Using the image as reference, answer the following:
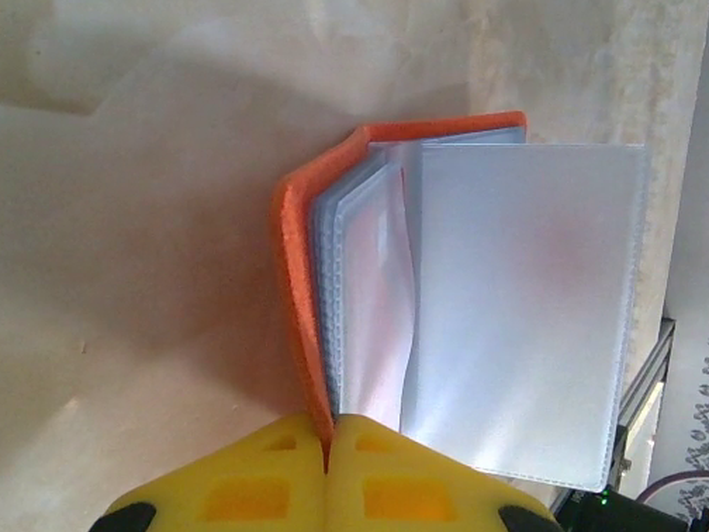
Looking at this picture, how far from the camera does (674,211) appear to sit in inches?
20.76

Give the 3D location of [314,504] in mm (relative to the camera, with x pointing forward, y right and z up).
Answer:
(65, -5, -28)

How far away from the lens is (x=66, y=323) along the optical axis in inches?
3.57

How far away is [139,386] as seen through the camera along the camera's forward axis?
10.5cm

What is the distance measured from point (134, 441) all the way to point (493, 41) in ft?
0.544

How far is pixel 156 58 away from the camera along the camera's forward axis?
0.308ft

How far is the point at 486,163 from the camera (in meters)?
0.137

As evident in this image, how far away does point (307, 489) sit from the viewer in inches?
2.69

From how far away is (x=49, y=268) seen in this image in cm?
8.7

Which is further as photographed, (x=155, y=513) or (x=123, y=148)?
(x=123, y=148)

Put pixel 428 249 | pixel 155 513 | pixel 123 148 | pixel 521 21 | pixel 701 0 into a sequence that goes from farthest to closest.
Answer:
pixel 701 0 → pixel 521 21 → pixel 428 249 → pixel 123 148 → pixel 155 513

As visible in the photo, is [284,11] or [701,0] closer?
[284,11]

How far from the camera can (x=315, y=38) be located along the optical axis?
123 millimetres

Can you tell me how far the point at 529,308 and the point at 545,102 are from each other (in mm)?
128

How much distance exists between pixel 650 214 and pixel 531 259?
1.202 ft

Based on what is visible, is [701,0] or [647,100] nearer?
[647,100]

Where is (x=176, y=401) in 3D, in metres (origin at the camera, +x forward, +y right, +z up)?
(0.113, -0.037, -0.028)

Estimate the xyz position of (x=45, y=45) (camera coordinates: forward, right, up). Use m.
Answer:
(0.079, -0.047, 0.033)

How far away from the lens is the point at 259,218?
0.396 feet

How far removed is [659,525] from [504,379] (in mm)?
328

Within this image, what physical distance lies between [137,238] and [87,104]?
0.025m

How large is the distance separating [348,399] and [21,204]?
6.0cm

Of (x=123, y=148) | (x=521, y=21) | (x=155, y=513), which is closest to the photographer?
(x=155, y=513)
